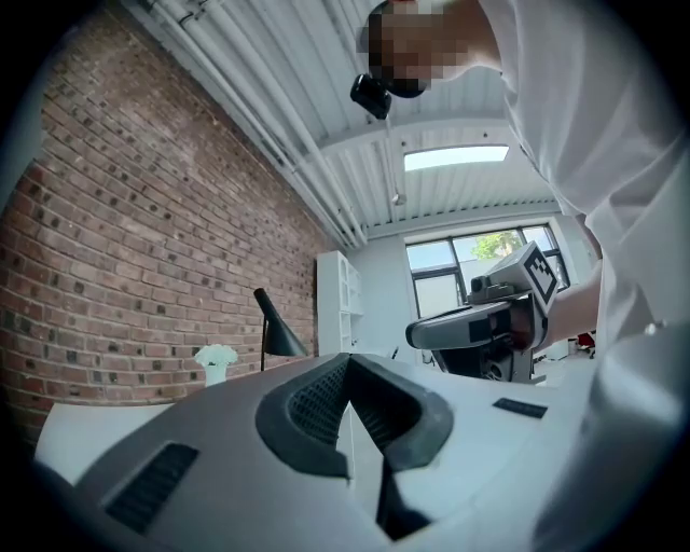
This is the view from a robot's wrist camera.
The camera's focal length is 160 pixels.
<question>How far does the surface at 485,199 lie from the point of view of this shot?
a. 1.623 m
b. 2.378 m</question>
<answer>b.</answer>
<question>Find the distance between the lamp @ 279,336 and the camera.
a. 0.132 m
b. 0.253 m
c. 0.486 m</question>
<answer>c.</answer>
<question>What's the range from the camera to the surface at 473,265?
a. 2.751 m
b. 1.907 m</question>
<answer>a.</answer>
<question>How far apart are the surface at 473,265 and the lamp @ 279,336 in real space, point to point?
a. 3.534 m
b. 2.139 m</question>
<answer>a.</answer>
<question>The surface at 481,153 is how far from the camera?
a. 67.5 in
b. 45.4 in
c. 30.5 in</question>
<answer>b.</answer>
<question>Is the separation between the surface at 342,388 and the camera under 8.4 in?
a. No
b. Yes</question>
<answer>b.</answer>
